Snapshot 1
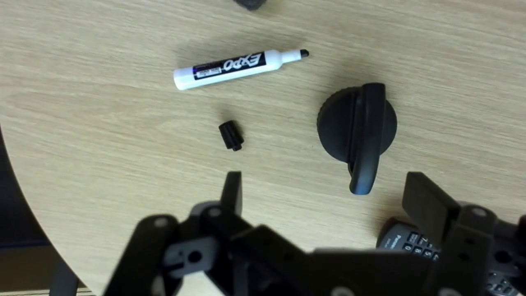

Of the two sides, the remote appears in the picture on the right.
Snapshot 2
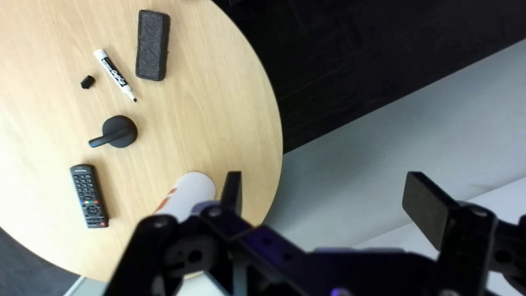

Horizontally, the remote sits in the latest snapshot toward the left.
